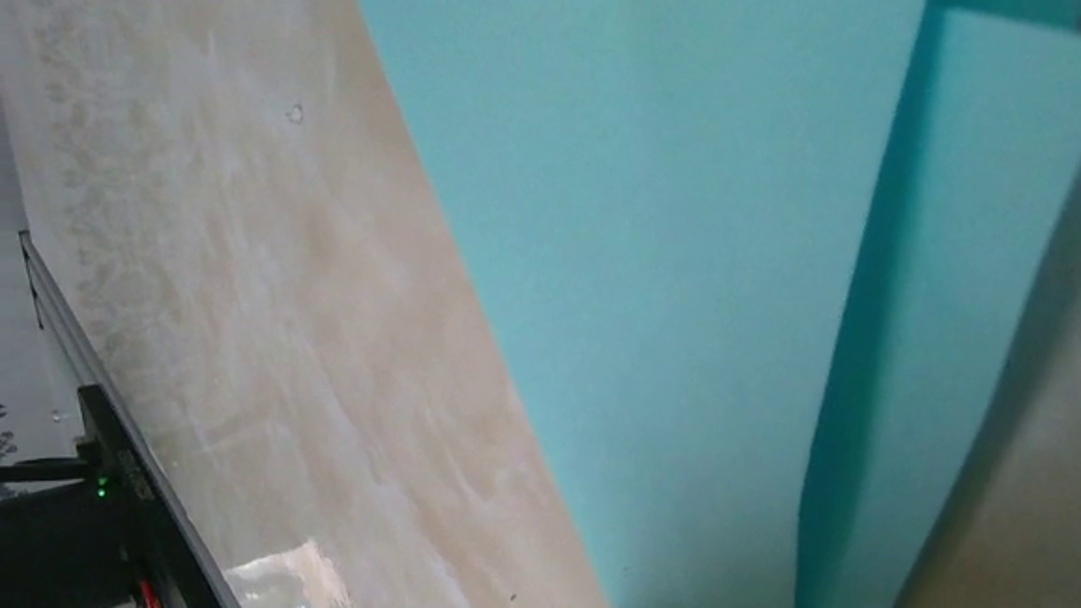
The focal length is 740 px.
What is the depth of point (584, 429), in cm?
9.1
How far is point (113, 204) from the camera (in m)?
0.266
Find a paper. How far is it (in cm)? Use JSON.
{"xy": [1003, 100], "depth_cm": 5.0}
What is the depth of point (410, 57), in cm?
10.0
